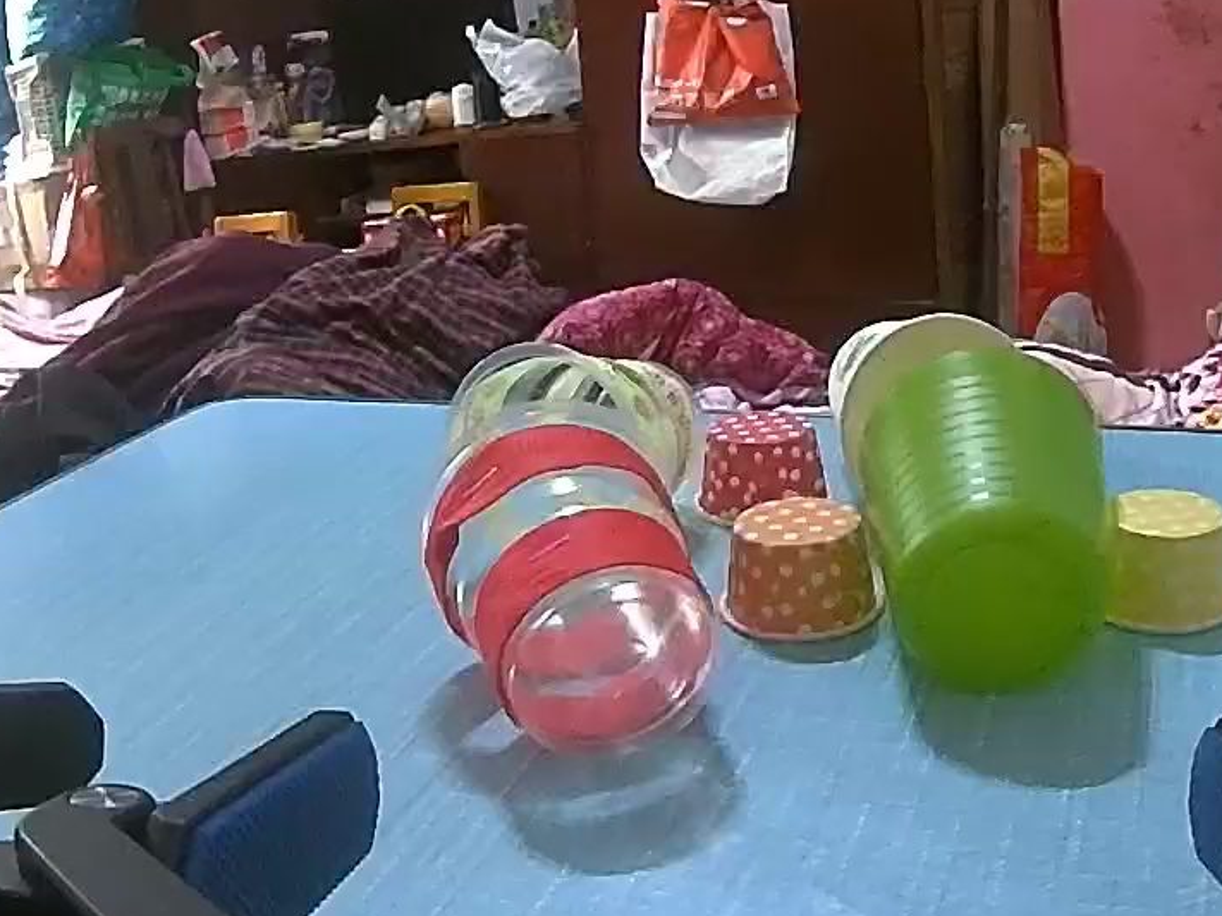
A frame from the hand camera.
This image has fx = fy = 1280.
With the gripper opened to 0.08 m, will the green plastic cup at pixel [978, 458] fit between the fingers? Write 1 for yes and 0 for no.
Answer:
1
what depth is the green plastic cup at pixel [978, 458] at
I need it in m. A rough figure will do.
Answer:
Close to 0.33 m.
